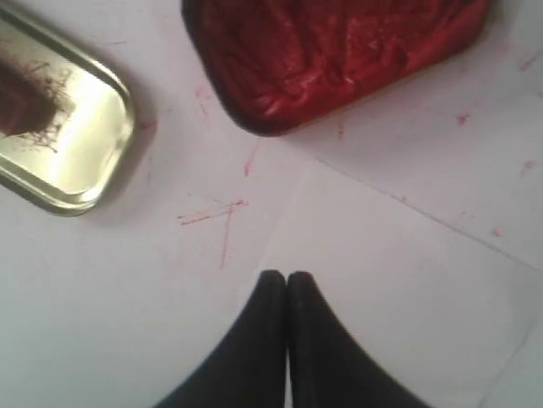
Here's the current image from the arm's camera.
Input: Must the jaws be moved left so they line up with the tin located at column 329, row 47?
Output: no
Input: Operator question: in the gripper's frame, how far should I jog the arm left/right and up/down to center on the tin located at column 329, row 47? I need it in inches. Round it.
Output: right: 1 in / up: 3 in
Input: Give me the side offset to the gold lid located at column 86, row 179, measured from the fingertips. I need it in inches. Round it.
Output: left: 4 in
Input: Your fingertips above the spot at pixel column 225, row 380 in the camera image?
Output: yes
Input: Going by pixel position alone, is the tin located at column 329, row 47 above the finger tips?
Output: yes
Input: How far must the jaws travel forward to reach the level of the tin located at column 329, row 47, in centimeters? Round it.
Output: 13 cm
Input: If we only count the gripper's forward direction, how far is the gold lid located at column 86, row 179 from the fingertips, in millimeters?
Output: 140 mm
